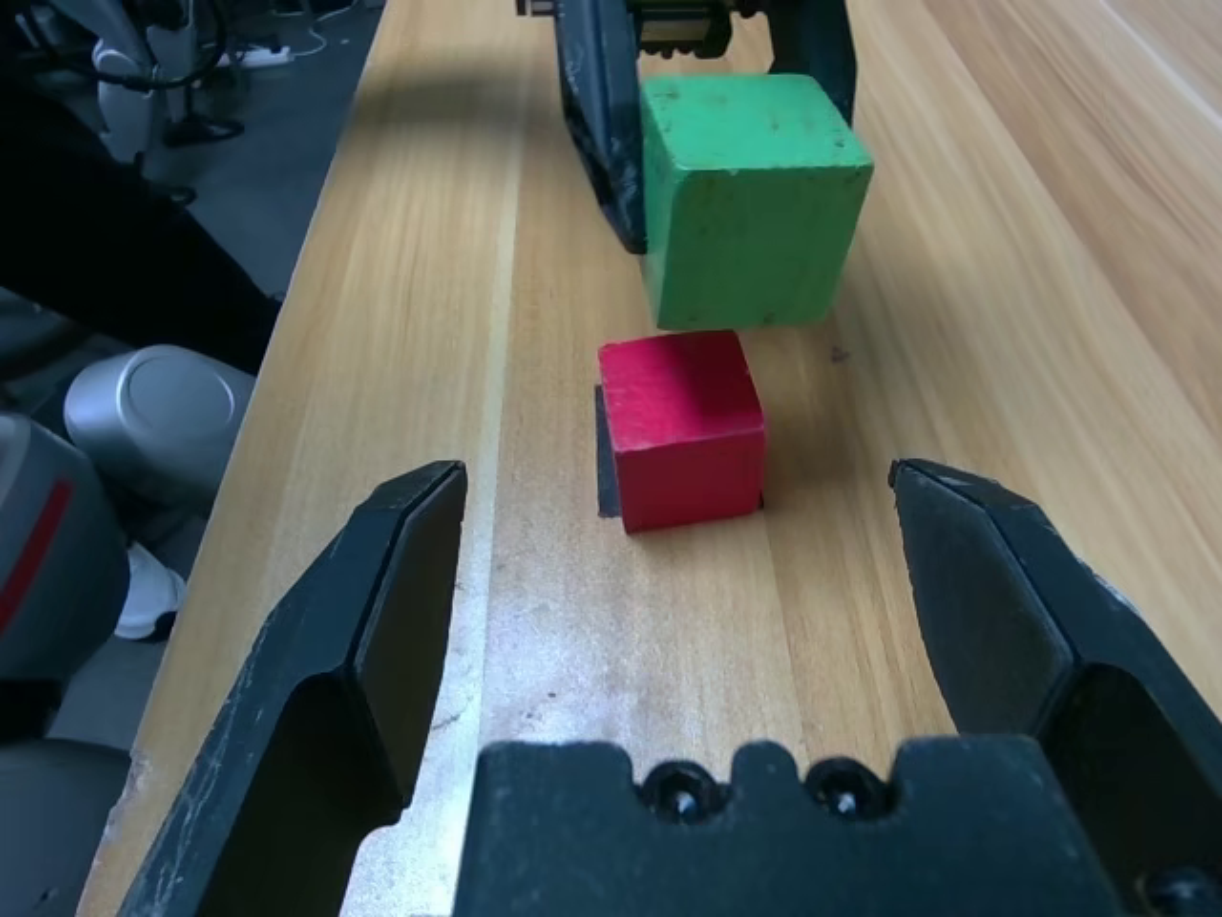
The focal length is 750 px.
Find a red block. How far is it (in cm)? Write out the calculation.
Pixel: (684, 415)
Endpoints: (612, 439), (762, 415)
Size in the image = sqrt((762 - 612)**2 + (439 - 415)**2) = 152 px
Physical size ~ 3.9 cm
Depth = focal length * physical size / size in the image = 750 * 3.9 / 152 = 19.2 cm
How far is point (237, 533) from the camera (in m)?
0.229
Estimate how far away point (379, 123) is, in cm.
37.3
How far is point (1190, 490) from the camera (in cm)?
21.5
